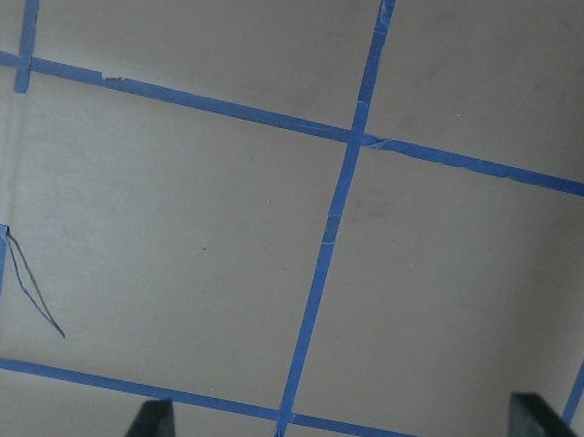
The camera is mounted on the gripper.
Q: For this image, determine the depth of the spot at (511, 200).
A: 426 mm
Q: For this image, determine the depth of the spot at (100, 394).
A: 457 mm
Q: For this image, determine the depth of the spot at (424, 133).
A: 412 mm
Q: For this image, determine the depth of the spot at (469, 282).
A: 441 mm
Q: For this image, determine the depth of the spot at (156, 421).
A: 133 mm
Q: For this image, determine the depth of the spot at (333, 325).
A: 447 mm
